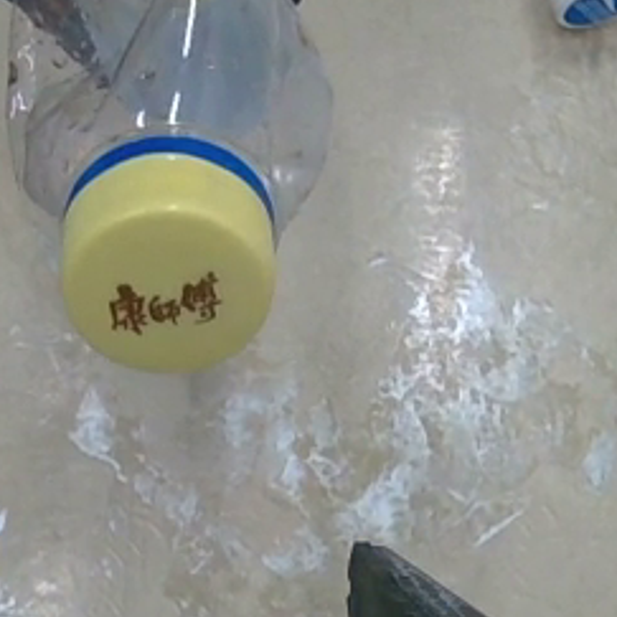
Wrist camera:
In the picture, would the blue label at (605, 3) be moved right or left to get to the yellow cap at (171, 224)?

left

How do I get the blue label at (605, 3) to the location of the bottle at (171, 92)? Answer in camera directions: left/right, up/down, forward/back. [mm] No need to be exact.

149 left, then 100 down, then 193 back

would the yellow cap at (171, 224) travel farther from the camera or closer to it on its way to the blue label?

farther

Is the yellow cap at (171, 224) too wide for the fingers, given they open to 68 millimetres? Answer yes or no.

no

